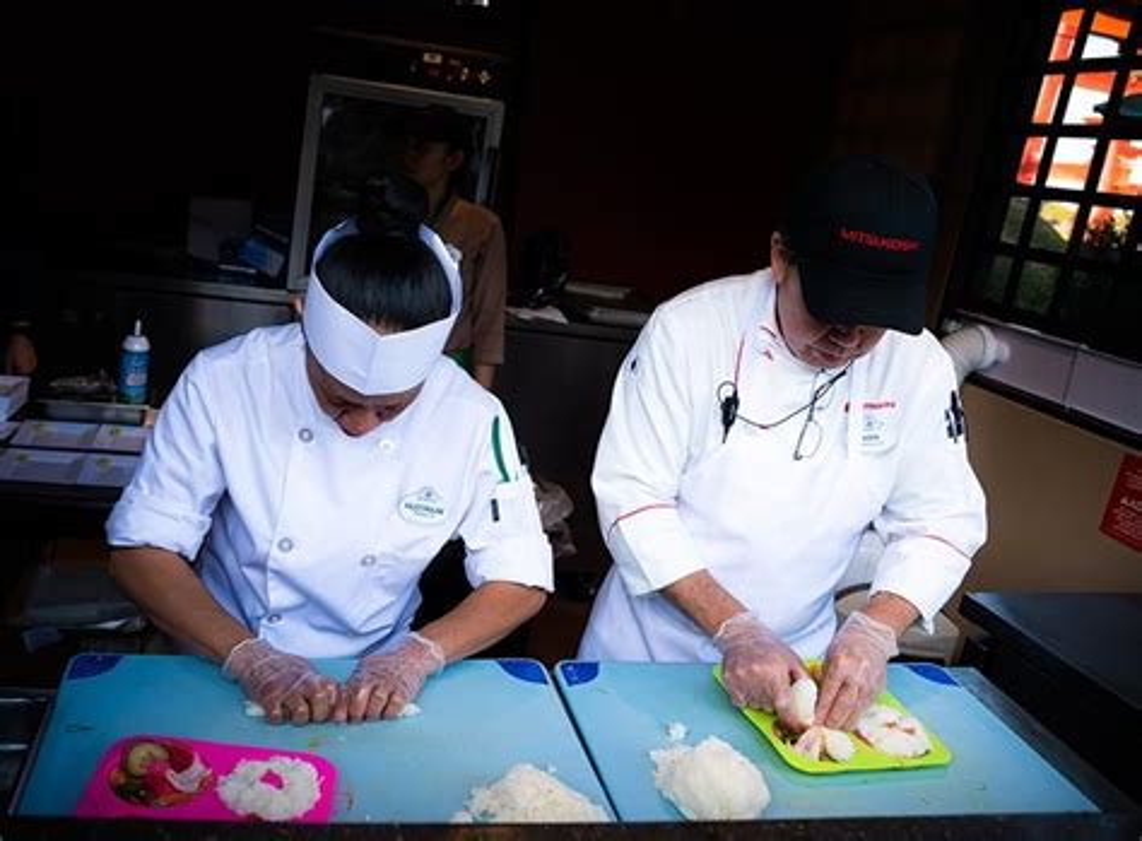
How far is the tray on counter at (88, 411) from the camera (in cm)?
299.6
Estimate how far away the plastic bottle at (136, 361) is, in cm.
310.4
